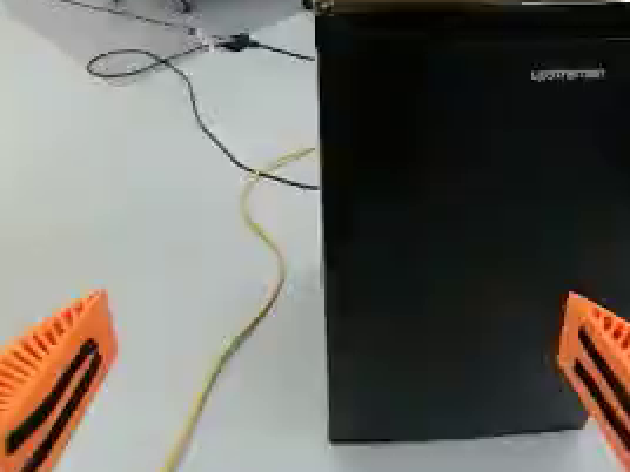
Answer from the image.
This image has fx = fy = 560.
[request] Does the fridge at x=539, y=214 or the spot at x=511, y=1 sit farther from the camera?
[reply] fridge at x=539, y=214
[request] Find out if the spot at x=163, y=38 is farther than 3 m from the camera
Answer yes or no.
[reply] No.
